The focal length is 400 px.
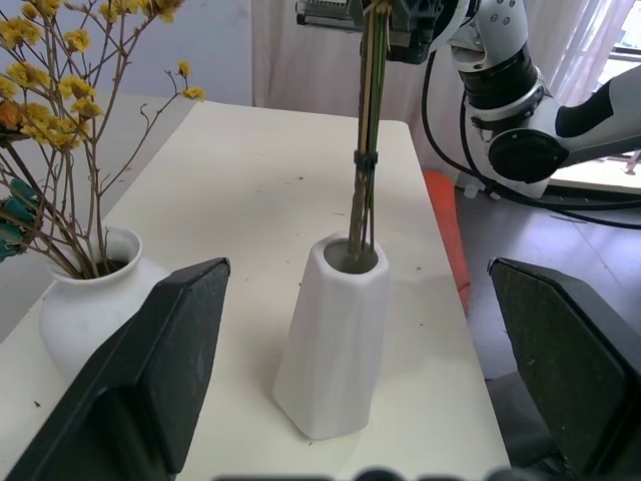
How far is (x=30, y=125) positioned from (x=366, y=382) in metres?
0.213

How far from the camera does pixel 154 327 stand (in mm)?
66

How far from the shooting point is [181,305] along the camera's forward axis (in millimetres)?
72

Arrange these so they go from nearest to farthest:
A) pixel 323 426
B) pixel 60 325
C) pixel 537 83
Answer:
1. pixel 60 325
2. pixel 323 426
3. pixel 537 83

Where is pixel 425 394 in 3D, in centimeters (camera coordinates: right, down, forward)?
(7.8, 11.7, 30.2)

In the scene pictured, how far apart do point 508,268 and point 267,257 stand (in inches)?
13.02

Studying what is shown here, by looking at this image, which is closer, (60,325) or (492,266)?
(492,266)

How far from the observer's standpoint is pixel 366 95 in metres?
0.148

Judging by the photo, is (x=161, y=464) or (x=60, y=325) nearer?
(x=161, y=464)

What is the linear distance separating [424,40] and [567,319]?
17.5cm

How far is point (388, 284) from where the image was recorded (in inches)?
8.39

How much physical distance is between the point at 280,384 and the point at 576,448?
0.692ft

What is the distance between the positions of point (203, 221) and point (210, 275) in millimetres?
376

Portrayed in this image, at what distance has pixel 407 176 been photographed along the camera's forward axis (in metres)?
0.582

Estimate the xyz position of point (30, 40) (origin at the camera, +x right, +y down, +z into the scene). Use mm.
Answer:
(-135, -93, 179)

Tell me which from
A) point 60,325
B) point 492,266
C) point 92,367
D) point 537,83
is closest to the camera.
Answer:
point 92,367

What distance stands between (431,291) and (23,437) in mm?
342

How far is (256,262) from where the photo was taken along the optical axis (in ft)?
1.311

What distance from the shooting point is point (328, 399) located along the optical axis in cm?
23.9

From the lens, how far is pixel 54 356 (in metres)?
0.211

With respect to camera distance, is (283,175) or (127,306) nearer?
(127,306)

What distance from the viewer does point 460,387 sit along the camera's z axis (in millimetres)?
310

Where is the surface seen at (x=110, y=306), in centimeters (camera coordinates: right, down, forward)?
(-11.0, 3.3, 20.2)
